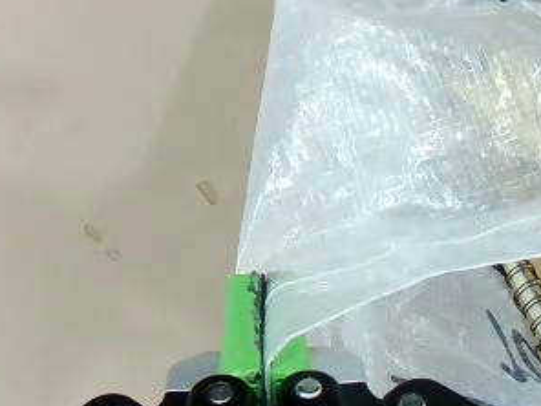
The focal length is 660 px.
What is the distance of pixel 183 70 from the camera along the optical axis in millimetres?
308

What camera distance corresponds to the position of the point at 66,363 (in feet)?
1.05

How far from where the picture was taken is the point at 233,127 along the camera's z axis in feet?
1.04

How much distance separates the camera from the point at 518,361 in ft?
0.76

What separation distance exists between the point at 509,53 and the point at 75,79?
0.20 m

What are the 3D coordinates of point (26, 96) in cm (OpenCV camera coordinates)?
(-11.6, -4.9, 29.7)

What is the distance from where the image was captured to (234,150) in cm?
31.9

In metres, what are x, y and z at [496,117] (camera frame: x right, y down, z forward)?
(0.072, -0.027, 0.203)

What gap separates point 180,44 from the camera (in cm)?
30.6

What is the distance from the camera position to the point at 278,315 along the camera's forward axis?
0.14 m

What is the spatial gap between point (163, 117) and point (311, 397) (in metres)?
0.22

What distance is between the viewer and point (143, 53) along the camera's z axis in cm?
30.3

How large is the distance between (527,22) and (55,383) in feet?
0.91

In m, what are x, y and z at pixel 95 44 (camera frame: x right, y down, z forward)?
(-0.083, -0.073, 0.298)

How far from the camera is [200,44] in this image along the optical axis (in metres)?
0.31

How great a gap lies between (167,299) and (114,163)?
7.2cm

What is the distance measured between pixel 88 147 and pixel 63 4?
6.9cm

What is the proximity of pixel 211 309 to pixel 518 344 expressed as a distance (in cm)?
15.5
